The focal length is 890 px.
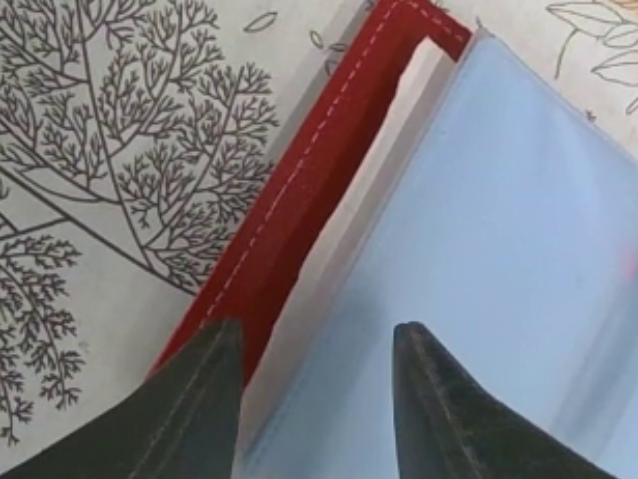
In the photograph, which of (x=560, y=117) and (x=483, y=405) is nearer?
(x=483, y=405)

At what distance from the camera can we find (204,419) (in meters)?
0.109

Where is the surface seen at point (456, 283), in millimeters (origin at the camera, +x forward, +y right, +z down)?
(170, 26, 8)

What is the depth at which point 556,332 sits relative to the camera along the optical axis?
0.180 metres

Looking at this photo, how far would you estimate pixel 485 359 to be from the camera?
174mm

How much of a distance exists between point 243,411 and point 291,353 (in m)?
0.013

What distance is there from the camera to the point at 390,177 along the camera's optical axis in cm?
16.8

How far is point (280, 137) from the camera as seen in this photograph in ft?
0.581

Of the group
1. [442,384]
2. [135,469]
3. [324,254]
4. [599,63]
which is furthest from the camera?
[599,63]

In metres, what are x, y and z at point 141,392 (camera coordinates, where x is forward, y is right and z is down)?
(0.110, -0.022, 0.019)

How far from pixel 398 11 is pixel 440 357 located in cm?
8.3

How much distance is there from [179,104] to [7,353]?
0.056 metres

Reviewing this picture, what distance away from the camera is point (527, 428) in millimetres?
98

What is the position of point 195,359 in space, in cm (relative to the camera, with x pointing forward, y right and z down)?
(12.4, -1.7, 1.7)

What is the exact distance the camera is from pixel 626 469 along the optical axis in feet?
0.607

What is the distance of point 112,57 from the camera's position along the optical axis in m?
0.169

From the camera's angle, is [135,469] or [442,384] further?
[442,384]

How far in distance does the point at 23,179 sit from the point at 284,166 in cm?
4.8

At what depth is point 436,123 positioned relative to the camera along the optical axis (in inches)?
6.61

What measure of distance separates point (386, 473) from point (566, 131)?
0.251 ft

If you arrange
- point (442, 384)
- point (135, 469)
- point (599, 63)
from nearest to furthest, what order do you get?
point (135, 469)
point (442, 384)
point (599, 63)

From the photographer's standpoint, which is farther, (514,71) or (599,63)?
(599,63)
